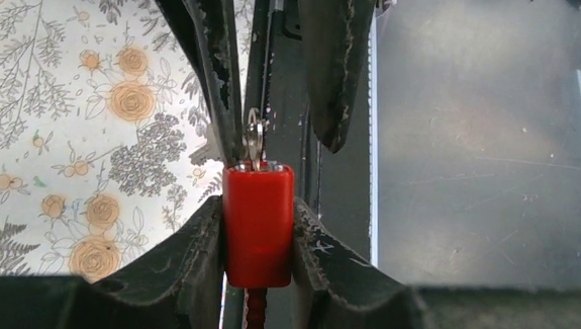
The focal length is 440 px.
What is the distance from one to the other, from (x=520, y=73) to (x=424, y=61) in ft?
0.52

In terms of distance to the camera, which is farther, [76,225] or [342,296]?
[76,225]

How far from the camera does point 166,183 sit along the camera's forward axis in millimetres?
390

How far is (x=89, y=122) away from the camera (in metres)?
0.38

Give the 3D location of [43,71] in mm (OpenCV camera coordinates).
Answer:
(-223, -84, 374)

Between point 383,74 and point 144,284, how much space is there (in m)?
0.48

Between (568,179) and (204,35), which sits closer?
(204,35)

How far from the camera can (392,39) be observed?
536 mm

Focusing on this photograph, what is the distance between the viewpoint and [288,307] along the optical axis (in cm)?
40.0

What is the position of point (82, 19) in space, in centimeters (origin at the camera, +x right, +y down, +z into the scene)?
(-20.1, -13.9, 40.0)

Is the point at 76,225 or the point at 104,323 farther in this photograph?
the point at 76,225

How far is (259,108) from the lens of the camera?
440 mm

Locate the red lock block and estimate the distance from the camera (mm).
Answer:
(259, 223), 111 mm

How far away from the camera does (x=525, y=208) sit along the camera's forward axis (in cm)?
54.2

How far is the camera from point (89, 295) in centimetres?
3.9

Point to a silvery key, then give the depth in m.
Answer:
(254, 138), 0.120 m

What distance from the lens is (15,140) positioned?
1.154 ft

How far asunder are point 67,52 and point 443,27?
0.45 meters
